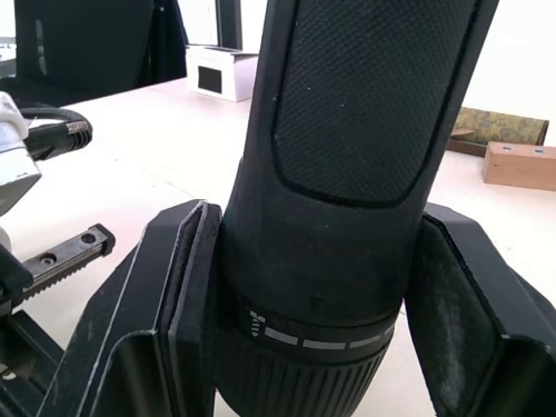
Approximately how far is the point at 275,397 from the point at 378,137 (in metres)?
0.056

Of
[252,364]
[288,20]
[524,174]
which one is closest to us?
[288,20]

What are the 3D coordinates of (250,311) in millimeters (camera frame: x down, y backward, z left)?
(19, -80, 5)

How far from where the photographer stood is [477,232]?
77mm

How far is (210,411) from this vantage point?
6.7 centimetres

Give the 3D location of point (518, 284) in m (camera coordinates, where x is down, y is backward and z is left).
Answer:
(0.011, -0.067, -0.036)

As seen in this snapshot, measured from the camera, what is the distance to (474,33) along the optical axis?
0.064 meters

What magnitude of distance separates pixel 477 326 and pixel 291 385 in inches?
1.51

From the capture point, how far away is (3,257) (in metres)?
0.148

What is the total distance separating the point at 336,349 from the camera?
0.267ft

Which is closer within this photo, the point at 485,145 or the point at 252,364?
the point at 252,364

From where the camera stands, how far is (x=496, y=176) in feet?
1.450

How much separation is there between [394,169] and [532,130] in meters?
0.483

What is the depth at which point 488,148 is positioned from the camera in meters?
0.452

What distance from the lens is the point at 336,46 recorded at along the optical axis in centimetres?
6.2

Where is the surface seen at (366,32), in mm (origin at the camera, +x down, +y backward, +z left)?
(-25, -61, -12)

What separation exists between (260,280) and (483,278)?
0.035 m

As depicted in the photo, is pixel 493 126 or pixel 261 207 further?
pixel 493 126

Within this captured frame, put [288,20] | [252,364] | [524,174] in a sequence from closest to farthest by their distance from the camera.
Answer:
1. [288,20]
2. [252,364]
3. [524,174]

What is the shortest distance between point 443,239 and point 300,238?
0.025 meters

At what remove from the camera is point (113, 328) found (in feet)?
0.190

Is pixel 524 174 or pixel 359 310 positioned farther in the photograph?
pixel 524 174

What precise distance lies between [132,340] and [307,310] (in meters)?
0.031
